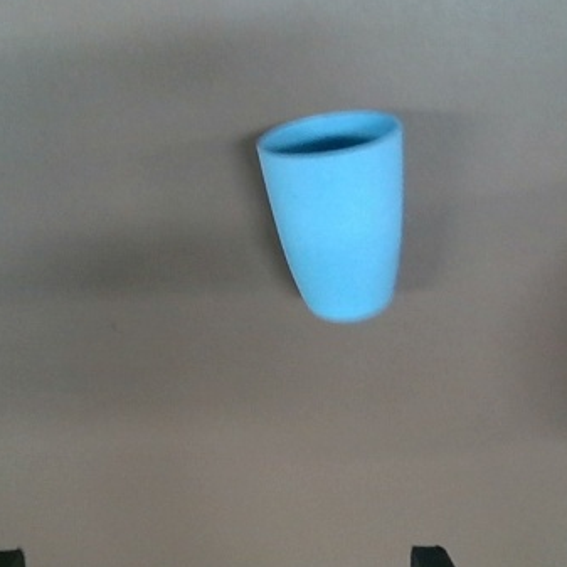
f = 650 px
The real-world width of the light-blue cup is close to 7cm.
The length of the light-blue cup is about 12cm.
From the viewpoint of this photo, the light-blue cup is 32cm away.
